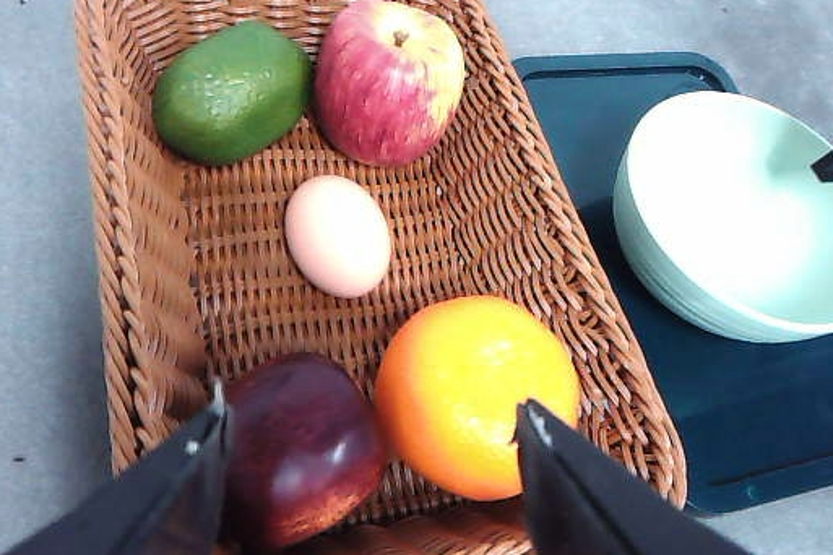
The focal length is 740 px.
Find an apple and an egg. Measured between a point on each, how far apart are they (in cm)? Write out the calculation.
Apple: pixel (390, 62), depth ≈ 32.5 cm
Egg: pixel (336, 231), depth ≈ 31.2 cm
Offset across the image ≈ 7.8 cm
Depth offset = 32.5 - 31.2 = 1.3 cm
Distance = sqrt(offset across the image^2 + depth offset^2) = sqrt(7.8^2 + 1.3^2) = 7.9 cm
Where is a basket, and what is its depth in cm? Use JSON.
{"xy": [207, 297], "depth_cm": 32.3}
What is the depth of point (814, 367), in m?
0.391
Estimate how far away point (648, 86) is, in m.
0.474
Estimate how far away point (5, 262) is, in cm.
32.4
